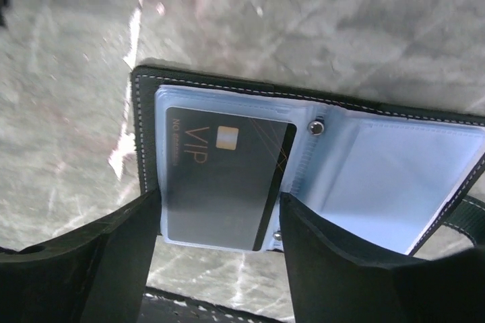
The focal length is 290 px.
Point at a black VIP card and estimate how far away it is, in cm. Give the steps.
Pixel: (227, 149)
Edges: (167, 172), (279, 188)
Apparent size = sqrt((279 - 167)**2 + (188 - 172)**2) = 113 px
Physical size ~ 5.4 cm
Distance = focal length * physical size / apparent size = 290 * 5.4 / 113 = 13.9 cm
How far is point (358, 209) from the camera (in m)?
0.141
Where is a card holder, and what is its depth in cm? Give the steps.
Pixel: (382, 174)
Edges: (137, 150), (460, 200)
Apparent size = sqrt((460 - 137)**2 + (200 - 150)**2) = 327 px
Physical size ~ 15.7 cm
Distance = focal length * physical size / apparent size = 290 * 15.7 / 327 = 13.9 cm
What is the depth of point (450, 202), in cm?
13.8
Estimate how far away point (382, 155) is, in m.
0.124
